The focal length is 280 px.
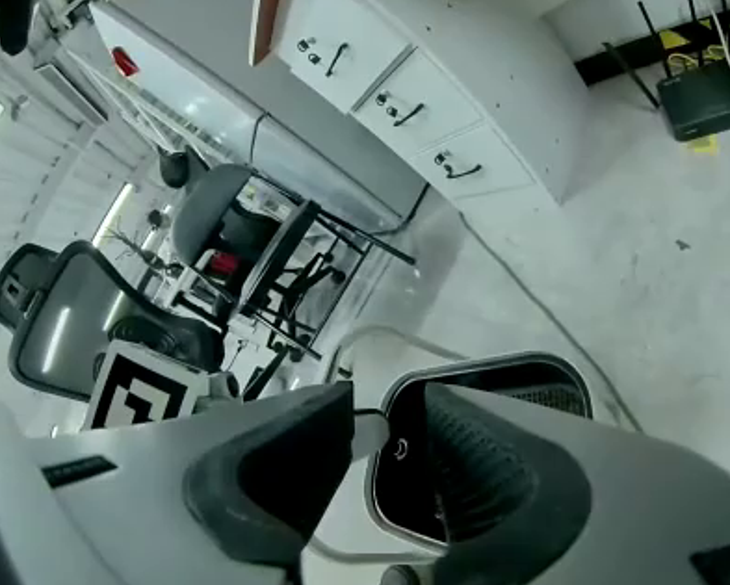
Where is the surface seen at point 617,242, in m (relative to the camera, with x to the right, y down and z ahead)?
(0.454, -0.075, 0.384)

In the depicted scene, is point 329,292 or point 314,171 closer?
point 314,171

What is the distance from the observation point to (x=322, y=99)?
2.840 ft

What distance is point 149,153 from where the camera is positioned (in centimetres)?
376.6

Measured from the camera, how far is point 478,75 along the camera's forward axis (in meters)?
0.383

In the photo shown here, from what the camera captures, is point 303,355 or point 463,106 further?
point 303,355

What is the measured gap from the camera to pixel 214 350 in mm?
1003

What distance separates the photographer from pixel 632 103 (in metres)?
0.409

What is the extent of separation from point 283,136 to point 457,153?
61.3 centimetres

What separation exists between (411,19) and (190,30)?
87.6 cm

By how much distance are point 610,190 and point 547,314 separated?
30.0cm

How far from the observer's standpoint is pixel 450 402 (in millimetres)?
94

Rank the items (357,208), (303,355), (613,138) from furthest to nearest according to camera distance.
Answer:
(303,355)
(357,208)
(613,138)

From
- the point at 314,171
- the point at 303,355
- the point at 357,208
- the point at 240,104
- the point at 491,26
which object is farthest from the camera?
the point at 303,355

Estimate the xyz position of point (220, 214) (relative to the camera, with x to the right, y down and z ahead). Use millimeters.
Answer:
(-577, -292, 1013)

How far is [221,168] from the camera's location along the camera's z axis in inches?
39.28

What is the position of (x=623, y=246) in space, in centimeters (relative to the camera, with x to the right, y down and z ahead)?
(45.5, -6.6, 37.2)

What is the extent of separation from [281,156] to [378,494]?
1.064 metres

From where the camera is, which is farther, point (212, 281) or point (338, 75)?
point (212, 281)

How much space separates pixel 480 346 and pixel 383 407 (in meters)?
0.284

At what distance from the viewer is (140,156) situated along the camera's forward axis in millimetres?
3635

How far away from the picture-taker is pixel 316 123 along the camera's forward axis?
2.870ft

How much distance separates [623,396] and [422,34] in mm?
637
